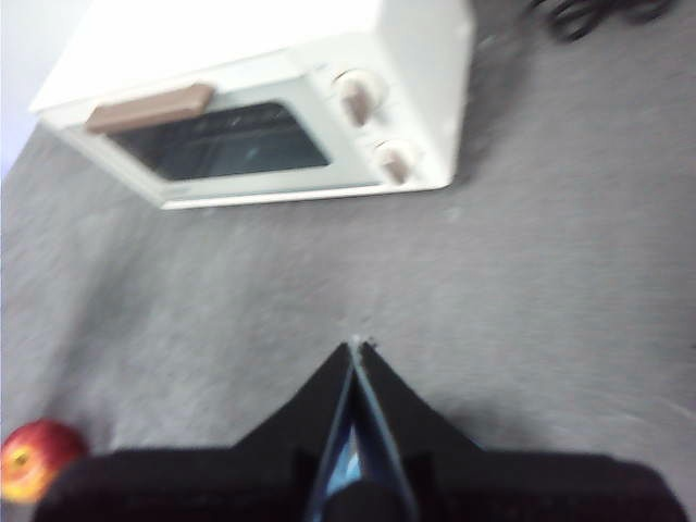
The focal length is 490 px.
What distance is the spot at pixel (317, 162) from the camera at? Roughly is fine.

45 centimeters

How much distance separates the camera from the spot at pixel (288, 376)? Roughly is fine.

45 centimeters

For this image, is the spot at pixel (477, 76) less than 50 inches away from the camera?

Yes

